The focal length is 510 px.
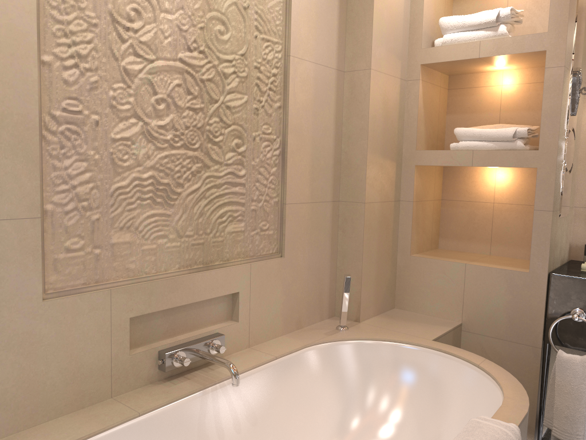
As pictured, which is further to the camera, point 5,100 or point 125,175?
point 125,175

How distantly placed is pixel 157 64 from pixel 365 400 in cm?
162

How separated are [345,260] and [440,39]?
1246 millimetres

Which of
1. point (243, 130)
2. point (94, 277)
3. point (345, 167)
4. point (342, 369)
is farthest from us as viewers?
point (345, 167)

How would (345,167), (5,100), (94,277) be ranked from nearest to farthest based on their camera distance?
(5,100)
(94,277)
(345,167)

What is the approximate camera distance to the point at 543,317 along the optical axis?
2346mm

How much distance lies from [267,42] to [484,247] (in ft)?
5.48

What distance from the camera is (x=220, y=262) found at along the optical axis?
201 cm

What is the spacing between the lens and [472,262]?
2.59m

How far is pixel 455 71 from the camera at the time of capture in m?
2.80

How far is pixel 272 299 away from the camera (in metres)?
2.24

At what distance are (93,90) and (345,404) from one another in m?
1.61

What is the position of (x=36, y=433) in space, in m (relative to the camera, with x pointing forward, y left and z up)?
(1.42, 0.72, -0.60)

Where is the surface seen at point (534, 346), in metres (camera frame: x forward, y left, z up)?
(2.38, -1.13, -0.59)

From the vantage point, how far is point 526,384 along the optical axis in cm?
241

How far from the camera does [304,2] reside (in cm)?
223

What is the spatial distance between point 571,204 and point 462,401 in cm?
124

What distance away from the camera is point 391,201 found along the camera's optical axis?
8.84 feet

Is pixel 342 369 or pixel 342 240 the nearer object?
pixel 342 369

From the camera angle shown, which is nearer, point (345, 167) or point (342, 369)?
point (342, 369)

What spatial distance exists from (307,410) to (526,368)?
1.10 m

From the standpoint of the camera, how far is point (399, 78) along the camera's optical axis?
2646 millimetres

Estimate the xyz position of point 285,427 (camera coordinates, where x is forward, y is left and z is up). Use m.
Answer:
(1.97, 0.03, -0.81)
